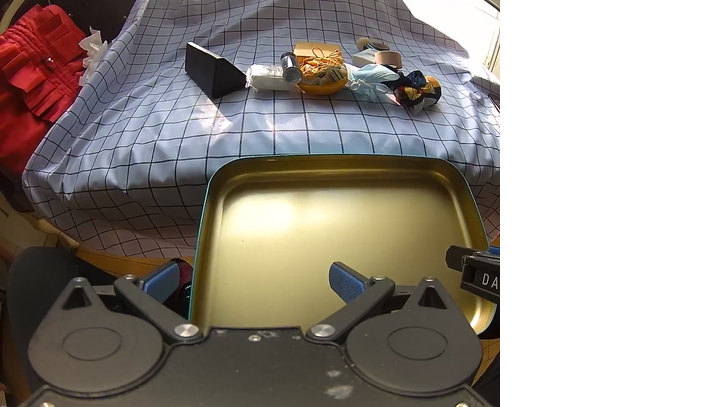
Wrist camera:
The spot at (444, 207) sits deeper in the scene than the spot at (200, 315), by one inch.
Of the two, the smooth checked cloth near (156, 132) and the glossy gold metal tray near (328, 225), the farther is the smooth checked cloth.
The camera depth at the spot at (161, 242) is seventeen inches.
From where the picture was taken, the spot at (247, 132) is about eleven inches away.
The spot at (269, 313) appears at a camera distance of seven inches.
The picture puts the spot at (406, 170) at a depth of nine inches.
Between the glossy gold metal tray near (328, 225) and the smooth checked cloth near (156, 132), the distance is ten inches.
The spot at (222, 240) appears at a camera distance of nine inches.
